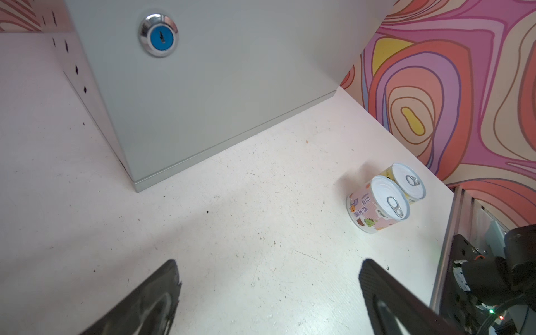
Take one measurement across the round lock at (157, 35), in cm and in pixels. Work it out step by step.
Actual size: about 2.5 cm
Endpoints: (139, 35), (177, 35)
Size in pixels = 177 - 139 = 38 px
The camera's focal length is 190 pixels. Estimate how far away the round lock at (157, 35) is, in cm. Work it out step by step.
Depth = focal length * actual size / size in pixels = 190 * 2.5 / 38 = 12.5 cm
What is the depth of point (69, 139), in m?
0.238
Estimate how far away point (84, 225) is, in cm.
19.8
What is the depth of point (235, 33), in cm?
17.3
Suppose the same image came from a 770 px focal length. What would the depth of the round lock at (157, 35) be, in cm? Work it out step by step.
Depth = focal length * actual size / size in pixels = 770 * 2.5 / 38 = 50.7 cm
